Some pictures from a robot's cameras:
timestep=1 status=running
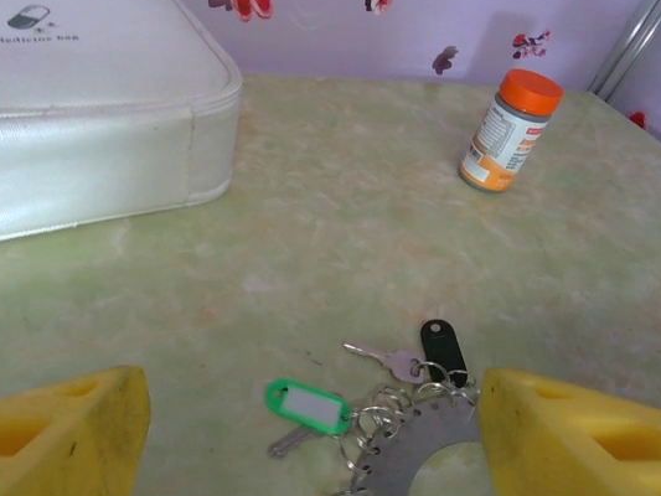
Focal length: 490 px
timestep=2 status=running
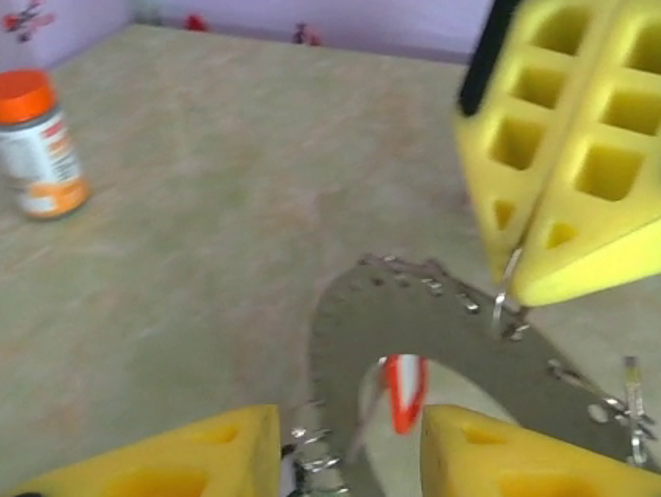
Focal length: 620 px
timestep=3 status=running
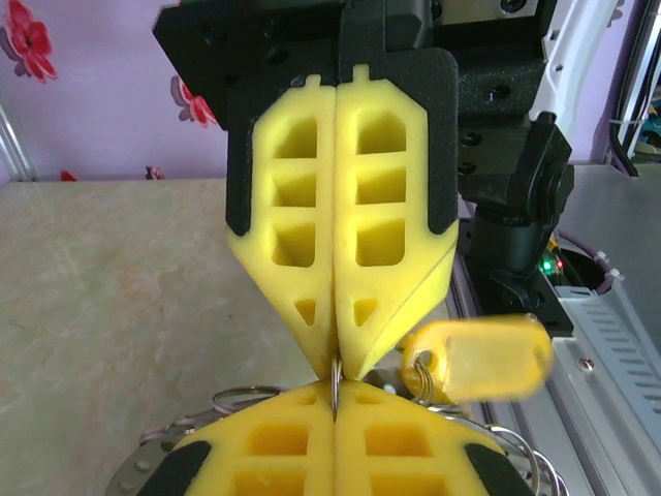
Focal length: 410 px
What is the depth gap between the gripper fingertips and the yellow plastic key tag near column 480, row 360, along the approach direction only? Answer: Approximately 1.6 centimeters
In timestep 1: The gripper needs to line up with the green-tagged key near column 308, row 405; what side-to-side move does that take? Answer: Left 0.3 centimeters
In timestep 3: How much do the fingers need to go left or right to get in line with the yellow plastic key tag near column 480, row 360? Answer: Right 4.1 centimeters
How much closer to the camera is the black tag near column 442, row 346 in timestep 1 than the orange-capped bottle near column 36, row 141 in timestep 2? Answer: 13.2 centimeters
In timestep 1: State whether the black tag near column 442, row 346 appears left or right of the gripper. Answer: Right
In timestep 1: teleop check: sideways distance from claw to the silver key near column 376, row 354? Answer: Right 3.9 centimeters
